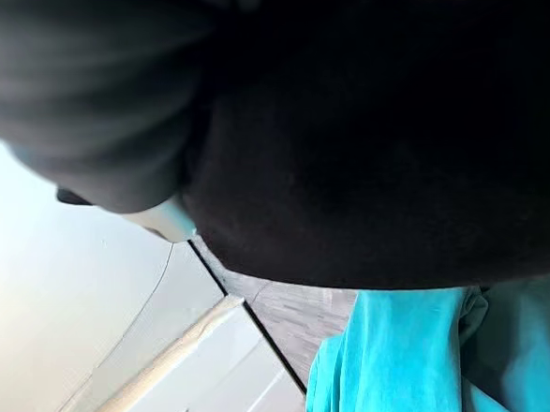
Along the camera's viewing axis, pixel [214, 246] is 112 millimeters out.
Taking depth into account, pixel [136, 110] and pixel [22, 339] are 1717 millimeters apart.
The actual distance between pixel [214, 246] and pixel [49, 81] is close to 71 millimeters.
